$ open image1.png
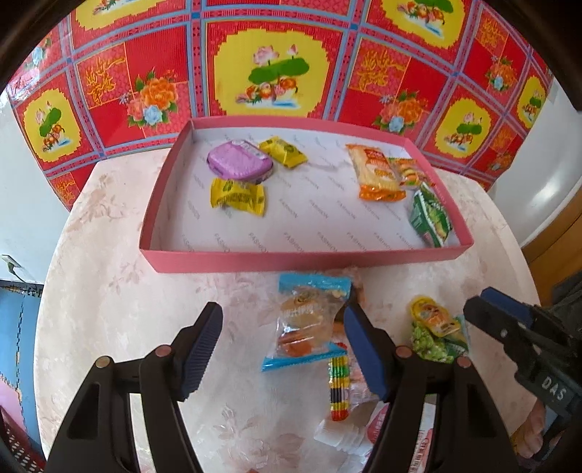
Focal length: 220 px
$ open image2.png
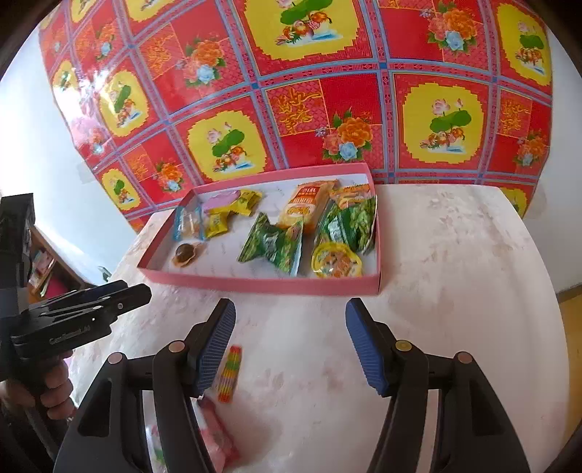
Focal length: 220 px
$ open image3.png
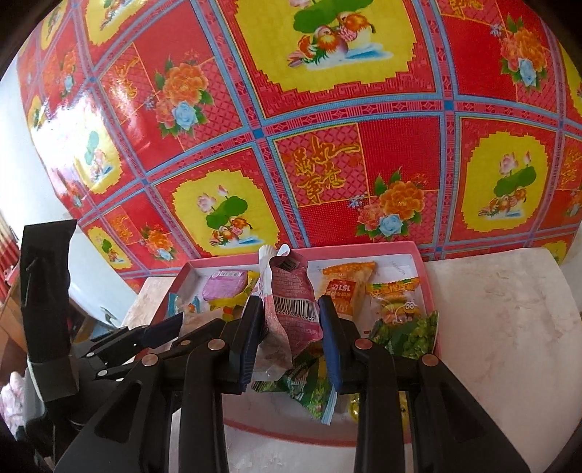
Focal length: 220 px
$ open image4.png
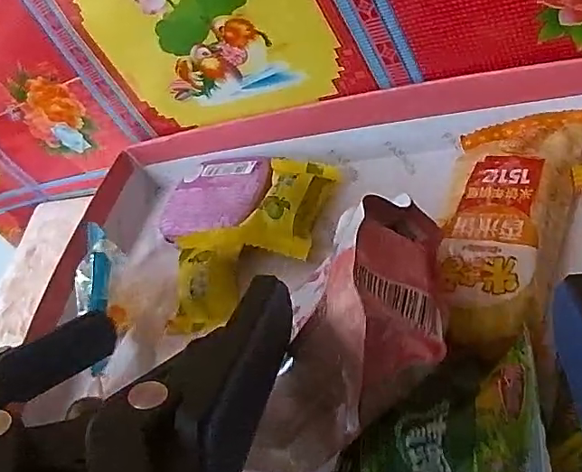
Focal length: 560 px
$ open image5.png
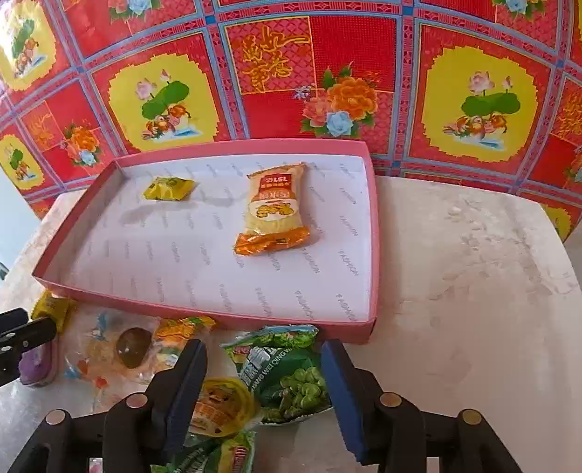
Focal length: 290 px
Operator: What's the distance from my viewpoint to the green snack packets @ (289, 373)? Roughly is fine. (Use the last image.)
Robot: roughly 5 inches
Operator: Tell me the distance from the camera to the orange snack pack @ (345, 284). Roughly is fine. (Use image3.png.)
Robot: roughly 7 inches
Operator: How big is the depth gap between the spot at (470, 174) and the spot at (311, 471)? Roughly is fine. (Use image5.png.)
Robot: roughly 5 inches
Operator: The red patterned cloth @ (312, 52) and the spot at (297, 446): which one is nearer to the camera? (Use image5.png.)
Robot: the spot at (297, 446)
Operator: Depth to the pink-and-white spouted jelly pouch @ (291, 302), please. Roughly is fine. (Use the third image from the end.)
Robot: roughly 4 inches
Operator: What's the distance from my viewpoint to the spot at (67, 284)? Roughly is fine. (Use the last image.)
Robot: roughly 8 inches
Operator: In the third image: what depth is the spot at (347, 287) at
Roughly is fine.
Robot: roughly 7 inches
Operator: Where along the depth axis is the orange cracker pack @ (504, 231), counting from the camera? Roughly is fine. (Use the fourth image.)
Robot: roughly 6 inches
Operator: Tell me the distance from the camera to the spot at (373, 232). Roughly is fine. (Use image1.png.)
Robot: roughly 7 inches
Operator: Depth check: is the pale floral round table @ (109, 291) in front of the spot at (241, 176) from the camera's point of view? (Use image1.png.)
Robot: yep
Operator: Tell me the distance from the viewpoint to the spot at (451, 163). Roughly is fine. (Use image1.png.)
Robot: roughly 11 inches
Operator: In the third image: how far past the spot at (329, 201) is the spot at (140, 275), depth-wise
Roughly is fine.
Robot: roughly 6 inches
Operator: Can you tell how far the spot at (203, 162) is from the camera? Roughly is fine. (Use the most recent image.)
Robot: roughly 11 inches
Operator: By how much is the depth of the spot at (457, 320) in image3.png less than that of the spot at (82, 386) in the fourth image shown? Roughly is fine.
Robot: 4 inches
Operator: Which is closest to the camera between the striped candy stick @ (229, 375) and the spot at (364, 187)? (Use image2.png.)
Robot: the striped candy stick @ (229, 375)
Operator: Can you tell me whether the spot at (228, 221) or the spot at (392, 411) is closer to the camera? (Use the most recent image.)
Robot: the spot at (392, 411)
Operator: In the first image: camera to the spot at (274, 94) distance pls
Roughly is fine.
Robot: roughly 8 inches
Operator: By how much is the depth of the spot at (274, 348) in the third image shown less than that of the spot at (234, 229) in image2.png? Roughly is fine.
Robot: 7 inches
